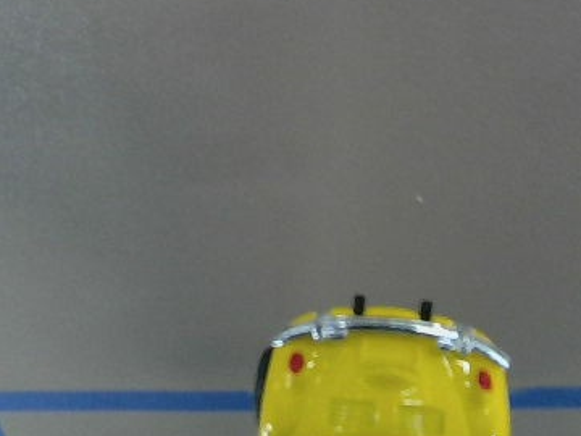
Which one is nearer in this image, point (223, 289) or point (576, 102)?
point (576, 102)

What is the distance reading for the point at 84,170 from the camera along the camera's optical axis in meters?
0.226

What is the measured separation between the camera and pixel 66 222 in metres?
0.237

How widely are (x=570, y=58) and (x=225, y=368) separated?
0.501ft

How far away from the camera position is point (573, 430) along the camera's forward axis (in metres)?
0.257

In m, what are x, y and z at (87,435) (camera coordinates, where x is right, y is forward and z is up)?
(-0.077, 0.291, -0.082)

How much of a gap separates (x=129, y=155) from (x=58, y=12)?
1.79 inches

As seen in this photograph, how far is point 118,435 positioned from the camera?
0.948 ft

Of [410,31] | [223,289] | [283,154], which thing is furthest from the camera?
[223,289]

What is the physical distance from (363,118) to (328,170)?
0.020 metres

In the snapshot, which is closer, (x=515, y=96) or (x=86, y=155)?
(x=515, y=96)

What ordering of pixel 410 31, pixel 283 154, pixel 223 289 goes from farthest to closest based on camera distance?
pixel 223 289 > pixel 283 154 > pixel 410 31

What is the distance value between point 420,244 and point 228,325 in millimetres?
71

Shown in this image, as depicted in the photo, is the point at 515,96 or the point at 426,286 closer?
the point at 515,96

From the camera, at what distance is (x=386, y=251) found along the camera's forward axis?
0.745 feet

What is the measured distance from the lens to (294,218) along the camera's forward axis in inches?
8.87

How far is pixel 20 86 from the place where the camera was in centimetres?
21.3

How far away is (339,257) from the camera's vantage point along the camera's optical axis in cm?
23.1

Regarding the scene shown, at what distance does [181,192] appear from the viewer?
226mm

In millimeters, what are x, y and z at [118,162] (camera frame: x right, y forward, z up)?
(-51, 222, 17)

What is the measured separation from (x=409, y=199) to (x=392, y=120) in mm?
26

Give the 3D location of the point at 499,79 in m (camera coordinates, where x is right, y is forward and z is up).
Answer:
(0.055, 0.193, 0.036)

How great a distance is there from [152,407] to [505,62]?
0.578 feet
